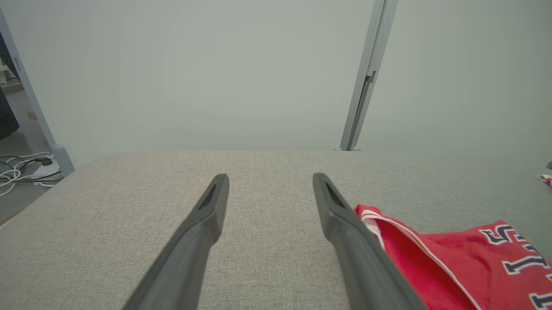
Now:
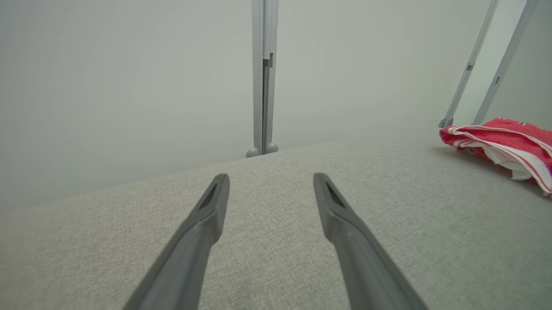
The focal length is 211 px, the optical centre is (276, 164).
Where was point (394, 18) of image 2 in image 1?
[506, 48]
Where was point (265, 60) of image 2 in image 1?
[367, 76]
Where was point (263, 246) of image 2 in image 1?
[356, 194]
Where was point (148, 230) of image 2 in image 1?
[289, 172]
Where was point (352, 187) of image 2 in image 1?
[424, 182]
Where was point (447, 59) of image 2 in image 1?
out of view
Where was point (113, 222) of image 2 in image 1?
[267, 164]
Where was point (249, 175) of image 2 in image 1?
[345, 159]
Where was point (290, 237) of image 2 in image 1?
[374, 195]
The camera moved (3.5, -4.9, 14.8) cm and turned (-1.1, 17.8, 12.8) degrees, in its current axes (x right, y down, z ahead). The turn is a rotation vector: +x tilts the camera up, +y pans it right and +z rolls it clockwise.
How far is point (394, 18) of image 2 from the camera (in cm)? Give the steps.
Match in image 1: (506, 48)
Lens distortion: too large to triangulate
Depth by eye ≈ 67.5 cm
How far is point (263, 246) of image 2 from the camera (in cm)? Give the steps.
Match in image 1: (356, 194)
Lens distortion: small
With the camera's turn undone = (356, 194) rotated by (1.1, -17.8, -12.8) degrees = (291, 178)
Parallax in y = 178 - 246 = -68 px
Pixels from centre = 178 - 164 = 14 px
Depth = (focal length * move down - pixels from centre * move ahead) / parallax = (211 * (-4.9) - 14 * 14.8) / (-68) = (-1033.9 - 207.2) / (-68) = -1241.1 / (-68) = 18.3 cm
